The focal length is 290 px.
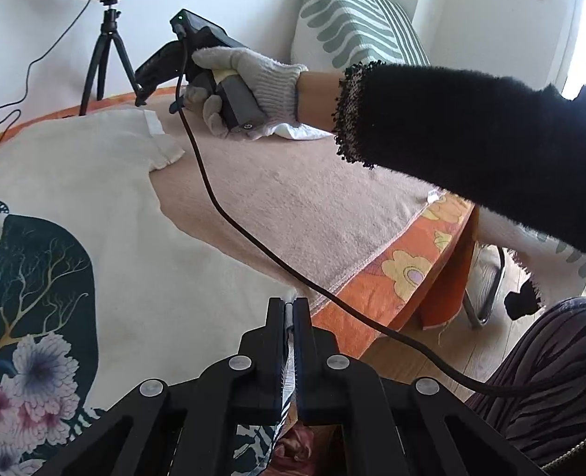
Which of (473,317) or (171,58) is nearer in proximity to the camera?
(171,58)

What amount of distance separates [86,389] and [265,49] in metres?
0.772

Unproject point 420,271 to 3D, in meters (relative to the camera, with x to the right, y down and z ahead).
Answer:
(0.112, 0.030, 0.234)

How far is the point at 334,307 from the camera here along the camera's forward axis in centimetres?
18.7

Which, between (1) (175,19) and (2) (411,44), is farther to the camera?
(2) (411,44)

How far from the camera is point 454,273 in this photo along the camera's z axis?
50.5cm

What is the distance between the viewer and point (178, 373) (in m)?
0.126

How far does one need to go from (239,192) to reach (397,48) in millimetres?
779

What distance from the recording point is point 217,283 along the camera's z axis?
168 millimetres

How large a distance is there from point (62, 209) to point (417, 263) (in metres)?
0.319

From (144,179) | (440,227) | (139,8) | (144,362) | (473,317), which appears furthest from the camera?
(473,317)

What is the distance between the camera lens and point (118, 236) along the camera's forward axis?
0.573ft

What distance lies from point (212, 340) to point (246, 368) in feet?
0.265

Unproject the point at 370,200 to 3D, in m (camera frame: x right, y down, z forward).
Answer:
(0.083, -0.040, 0.297)

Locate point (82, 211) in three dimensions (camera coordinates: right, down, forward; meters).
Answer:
(-0.174, -0.021, 0.190)

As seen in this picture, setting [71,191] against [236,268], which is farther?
[71,191]

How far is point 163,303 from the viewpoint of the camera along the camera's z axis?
0.153 metres

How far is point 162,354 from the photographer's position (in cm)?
13.0

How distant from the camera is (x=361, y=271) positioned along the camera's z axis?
0.218 m

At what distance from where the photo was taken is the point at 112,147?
0.268 metres

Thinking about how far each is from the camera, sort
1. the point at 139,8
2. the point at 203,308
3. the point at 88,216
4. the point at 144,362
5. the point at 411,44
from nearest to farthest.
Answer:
the point at 144,362 < the point at 203,308 < the point at 88,216 < the point at 139,8 < the point at 411,44

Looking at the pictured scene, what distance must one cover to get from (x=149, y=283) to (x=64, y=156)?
0.229m

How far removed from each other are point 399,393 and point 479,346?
725 mm
